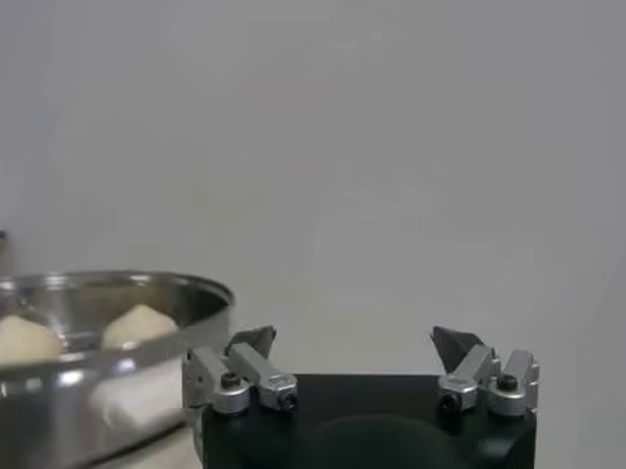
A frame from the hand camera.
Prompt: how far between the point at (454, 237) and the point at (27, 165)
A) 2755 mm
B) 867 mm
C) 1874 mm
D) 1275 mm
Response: B

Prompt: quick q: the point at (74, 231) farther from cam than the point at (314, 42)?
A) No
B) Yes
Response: B

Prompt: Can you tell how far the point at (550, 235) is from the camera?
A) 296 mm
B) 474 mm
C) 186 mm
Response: B

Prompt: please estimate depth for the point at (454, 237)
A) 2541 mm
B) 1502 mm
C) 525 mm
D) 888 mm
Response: C

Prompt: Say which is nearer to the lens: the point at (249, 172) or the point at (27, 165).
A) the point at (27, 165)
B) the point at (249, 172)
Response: B

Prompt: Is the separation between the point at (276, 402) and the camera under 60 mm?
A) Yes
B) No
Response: B

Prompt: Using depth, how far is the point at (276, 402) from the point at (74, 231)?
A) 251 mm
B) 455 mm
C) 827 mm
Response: C

